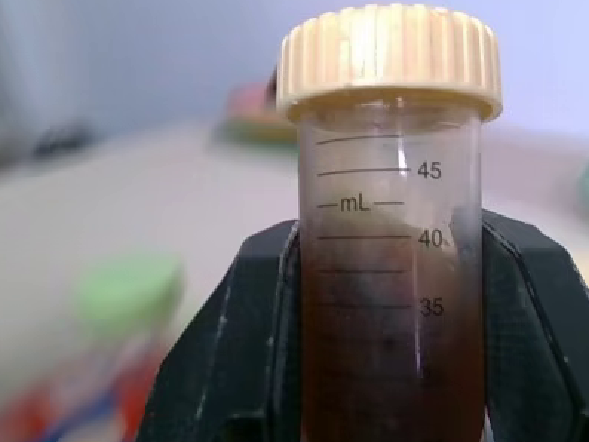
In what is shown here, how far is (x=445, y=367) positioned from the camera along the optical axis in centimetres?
7.9

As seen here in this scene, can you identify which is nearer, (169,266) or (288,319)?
(288,319)

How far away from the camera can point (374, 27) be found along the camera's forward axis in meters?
0.075

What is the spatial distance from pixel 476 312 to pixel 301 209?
0.096 ft

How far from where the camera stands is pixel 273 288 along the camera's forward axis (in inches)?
2.86

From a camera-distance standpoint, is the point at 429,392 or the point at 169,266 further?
the point at 169,266

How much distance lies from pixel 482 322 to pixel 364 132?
0.032 metres

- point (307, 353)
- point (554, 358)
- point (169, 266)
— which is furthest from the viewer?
point (169, 266)

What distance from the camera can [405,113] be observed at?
78mm

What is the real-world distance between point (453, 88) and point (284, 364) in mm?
42

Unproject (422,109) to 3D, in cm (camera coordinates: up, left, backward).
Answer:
(1.5, -1.7, -7.9)

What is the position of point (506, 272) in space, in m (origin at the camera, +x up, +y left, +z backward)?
(-0.007, -0.028, -0.077)

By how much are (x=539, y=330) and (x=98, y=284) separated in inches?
6.27

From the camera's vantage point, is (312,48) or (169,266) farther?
(169,266)

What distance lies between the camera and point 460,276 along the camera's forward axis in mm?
79

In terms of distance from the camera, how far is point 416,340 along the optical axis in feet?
0.254

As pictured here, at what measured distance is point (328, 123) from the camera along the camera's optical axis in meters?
0.082

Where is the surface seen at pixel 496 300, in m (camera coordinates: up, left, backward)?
(-0.011, -0.028, -0.080)

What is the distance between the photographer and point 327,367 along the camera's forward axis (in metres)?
0.082

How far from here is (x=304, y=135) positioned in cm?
8.7

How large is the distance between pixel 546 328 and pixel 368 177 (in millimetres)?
29

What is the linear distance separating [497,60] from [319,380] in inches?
2.13

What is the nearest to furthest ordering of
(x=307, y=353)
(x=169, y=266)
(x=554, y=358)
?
(x=554, y=358)
(x=307, y=353)
(x=169, y=266)
